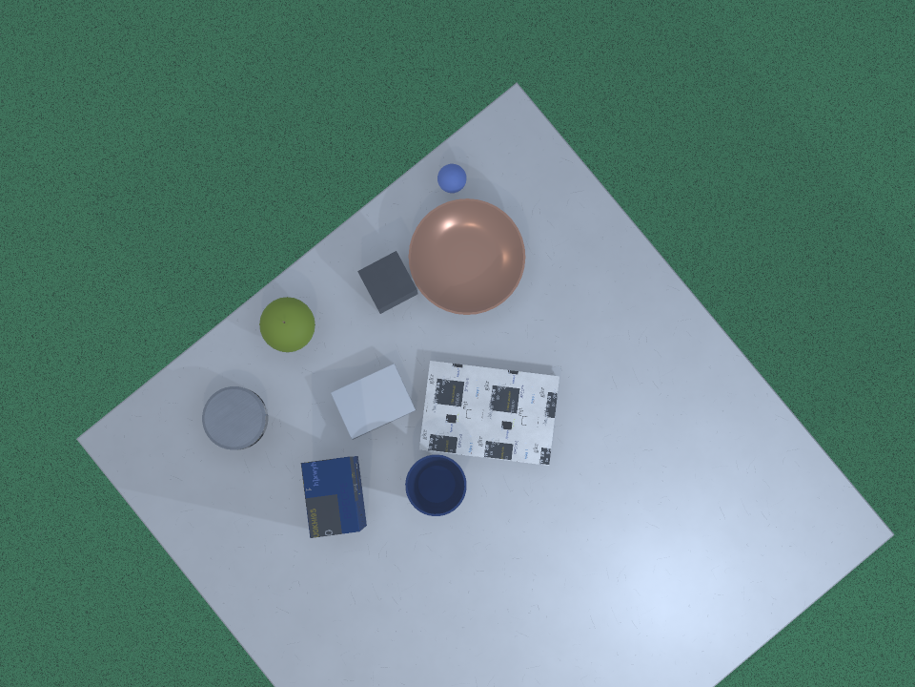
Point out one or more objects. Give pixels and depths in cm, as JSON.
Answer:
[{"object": "block", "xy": [388, 281], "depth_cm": 195.2}, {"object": "box", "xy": [334, 496], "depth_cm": 183.4}]

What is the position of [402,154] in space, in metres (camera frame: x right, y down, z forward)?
(-0.099, -0.340, 2.645)

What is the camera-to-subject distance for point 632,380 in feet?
6.569

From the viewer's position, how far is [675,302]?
6.596 ft

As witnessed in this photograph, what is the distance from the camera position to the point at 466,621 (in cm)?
197.7

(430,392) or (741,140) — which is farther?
(741,140)

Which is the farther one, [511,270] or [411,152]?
[411,152]

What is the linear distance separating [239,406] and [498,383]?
347 millimetres

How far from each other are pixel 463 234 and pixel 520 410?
0.254 meters

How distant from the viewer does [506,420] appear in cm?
198.1

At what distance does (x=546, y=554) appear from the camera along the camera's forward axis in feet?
6.511

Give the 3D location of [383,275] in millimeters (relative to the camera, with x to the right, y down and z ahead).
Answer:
(-98, -90, 1953)

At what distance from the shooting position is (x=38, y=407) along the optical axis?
2.609 metres

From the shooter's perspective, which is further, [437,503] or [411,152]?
[411,152]

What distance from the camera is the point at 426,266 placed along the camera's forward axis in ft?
6.564

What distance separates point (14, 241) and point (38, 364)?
0.739 ft

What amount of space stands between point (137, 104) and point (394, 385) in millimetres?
966

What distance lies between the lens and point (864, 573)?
8.504ft
